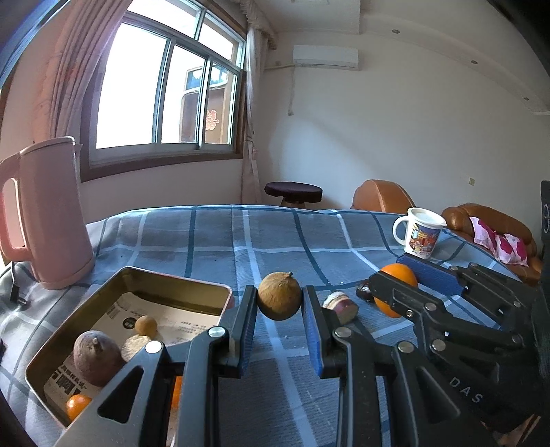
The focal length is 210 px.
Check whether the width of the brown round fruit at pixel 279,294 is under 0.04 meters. Yes
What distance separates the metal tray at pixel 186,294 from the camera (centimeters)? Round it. Maybe 22 centimeters.
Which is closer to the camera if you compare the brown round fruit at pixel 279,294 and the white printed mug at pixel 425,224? The brown round fruit is closer to the camera.
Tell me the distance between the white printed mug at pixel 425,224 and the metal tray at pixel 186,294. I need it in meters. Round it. Around 0.45 meters, point to point.
